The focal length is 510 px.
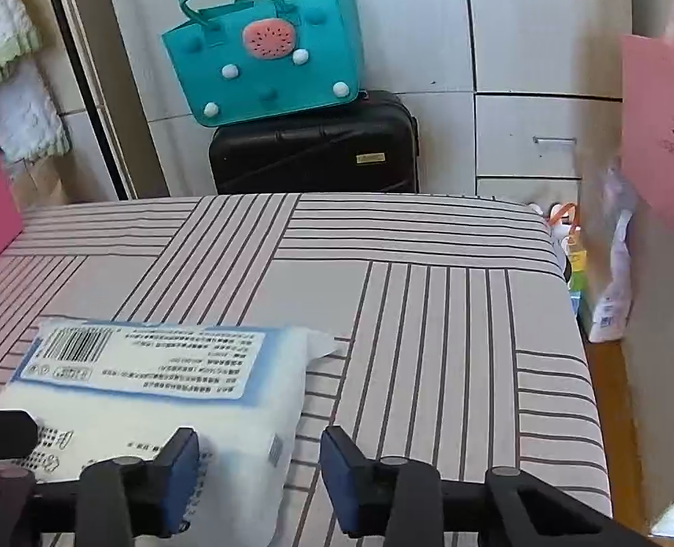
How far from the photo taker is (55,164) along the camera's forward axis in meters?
1.134

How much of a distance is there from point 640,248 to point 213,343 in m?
0.951

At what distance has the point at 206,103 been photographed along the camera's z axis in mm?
813

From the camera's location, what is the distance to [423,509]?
8.3 centimetres

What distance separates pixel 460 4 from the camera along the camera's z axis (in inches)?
32.88

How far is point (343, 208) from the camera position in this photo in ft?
1.004

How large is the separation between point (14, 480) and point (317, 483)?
101 mm

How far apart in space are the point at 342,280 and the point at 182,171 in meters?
0.936

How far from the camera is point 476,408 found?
17.8cm

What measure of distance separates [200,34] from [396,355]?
71.0 centimetres

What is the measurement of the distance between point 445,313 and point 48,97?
1.227m

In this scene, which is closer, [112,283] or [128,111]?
[112,283]

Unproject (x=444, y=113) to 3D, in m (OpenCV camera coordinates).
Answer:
(0.218, -0.317, 0.968)

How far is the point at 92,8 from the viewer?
1011 mm

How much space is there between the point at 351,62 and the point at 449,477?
73.0cm

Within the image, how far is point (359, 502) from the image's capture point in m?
0.099

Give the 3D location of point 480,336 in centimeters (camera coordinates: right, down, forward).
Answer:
(6.0, 2.5, 20.7)

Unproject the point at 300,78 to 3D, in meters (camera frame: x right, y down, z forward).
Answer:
(-0.049, -0.314, 0.781)

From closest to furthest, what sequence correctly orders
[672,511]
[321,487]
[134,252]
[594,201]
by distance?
[321,487]
[134,252]
[672,511]
[594,201]

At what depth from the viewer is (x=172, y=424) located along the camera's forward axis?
149mm

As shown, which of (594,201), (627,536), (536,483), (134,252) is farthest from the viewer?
(594,201)

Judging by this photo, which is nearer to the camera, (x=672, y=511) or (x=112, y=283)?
(x=112, y=283)

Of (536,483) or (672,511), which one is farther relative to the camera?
(672,511)
